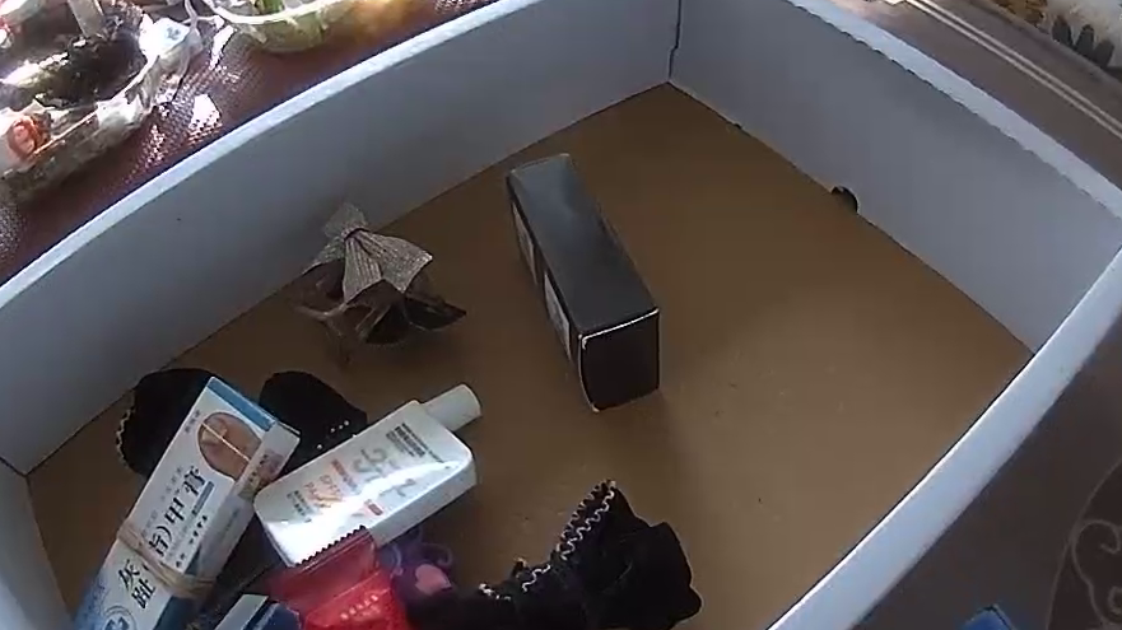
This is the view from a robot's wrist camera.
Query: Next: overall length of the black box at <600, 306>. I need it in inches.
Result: 4.4
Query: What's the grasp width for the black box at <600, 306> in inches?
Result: 1.5
